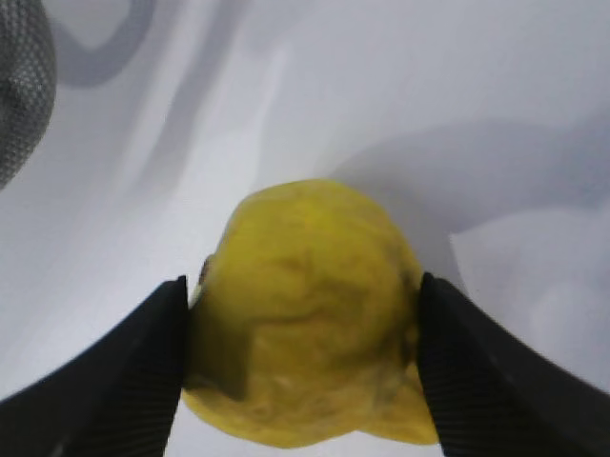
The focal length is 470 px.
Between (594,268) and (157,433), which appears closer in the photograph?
(157,433)

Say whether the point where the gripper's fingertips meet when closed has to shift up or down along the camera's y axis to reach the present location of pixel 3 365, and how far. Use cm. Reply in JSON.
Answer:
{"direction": "down", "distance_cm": 4.3}

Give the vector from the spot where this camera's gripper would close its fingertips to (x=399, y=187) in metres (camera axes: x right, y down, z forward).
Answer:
(0.032, -0.033, 0.032)

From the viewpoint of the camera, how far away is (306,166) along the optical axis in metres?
0.161

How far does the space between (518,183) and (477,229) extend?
19mm

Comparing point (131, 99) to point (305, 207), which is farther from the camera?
point (131, 99)

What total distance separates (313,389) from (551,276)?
3.54 inches

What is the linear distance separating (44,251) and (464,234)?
0.545 feet

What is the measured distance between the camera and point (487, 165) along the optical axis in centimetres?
14.6

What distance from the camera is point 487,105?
0.144m

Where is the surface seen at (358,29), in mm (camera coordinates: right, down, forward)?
(17, -59, 153)

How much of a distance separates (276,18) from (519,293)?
121 mm

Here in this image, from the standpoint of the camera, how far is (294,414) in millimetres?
100

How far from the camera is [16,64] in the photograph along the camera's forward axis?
119 mm

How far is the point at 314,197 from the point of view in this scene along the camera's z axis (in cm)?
11.2

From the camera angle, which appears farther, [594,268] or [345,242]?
[594,268]

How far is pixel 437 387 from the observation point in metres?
0.104

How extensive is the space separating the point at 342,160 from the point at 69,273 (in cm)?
12.4

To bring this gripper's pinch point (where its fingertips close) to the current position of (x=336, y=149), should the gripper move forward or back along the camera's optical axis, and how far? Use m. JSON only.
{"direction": "forward", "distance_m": 0.036}

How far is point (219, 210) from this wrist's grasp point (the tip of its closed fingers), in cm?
6.4

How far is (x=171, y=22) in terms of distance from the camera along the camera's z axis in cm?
17.2

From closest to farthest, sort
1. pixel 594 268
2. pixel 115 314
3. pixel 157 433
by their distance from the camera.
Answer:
pixel 157 433, pixel 594 268, pixel 115 314

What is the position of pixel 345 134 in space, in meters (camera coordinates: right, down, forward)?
(0.013, -0.026, 0.156)

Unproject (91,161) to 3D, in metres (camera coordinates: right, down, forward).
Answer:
(-0.084, -0.019, 0.183)

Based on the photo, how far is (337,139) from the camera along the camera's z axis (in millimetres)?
157

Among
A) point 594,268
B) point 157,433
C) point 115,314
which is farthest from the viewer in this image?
point 115,314
